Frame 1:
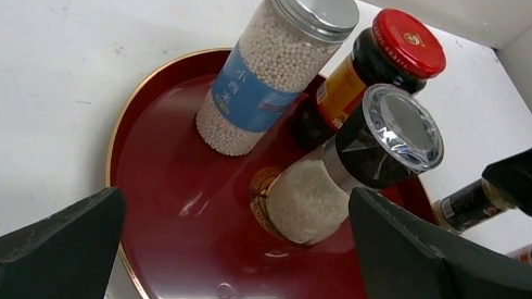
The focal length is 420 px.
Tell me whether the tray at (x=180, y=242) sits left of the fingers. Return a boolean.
True
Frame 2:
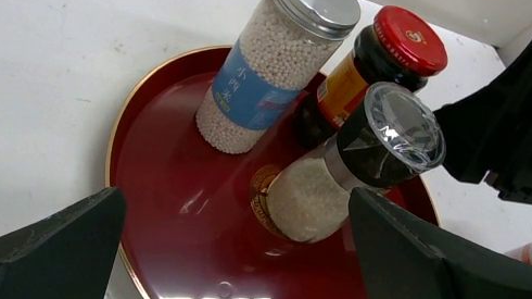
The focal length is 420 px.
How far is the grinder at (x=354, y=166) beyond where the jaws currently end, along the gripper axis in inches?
Roughly 3.1 in
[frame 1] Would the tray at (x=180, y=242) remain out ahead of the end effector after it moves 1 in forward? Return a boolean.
True
